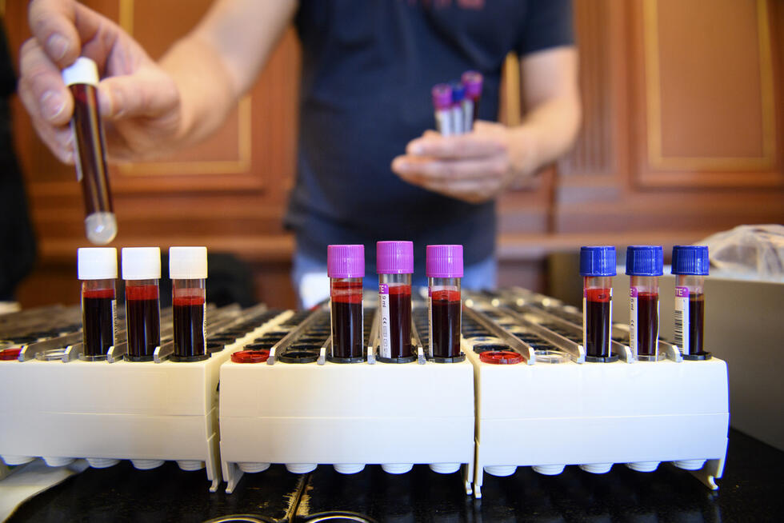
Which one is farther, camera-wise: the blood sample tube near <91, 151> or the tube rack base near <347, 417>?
blood sample tube

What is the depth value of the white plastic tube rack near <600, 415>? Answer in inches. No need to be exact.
8

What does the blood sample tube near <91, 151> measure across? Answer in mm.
14

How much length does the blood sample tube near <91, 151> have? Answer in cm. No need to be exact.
9

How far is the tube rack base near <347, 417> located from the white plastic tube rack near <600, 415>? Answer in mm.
97

